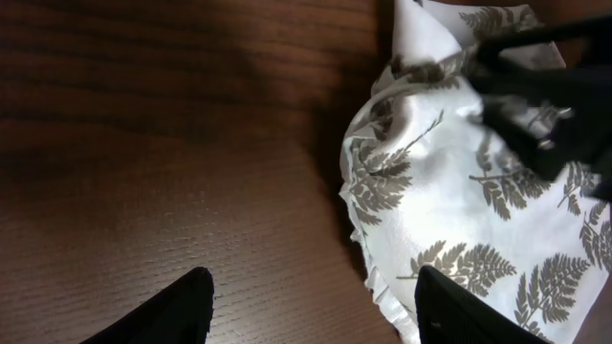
Q1. Relative to the gripper, is the fabric at (453,210) on the left? Reply YES or NO.
A1. NO

